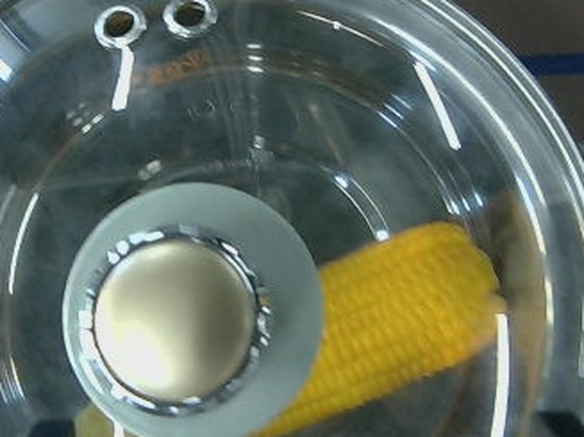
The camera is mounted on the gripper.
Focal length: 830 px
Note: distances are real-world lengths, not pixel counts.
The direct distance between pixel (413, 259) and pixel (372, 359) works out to 0.037 m.
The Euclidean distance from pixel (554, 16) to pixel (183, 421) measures 0.275 m.
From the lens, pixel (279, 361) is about 0.210 m away.
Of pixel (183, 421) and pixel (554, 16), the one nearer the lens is pixel (183, 421).
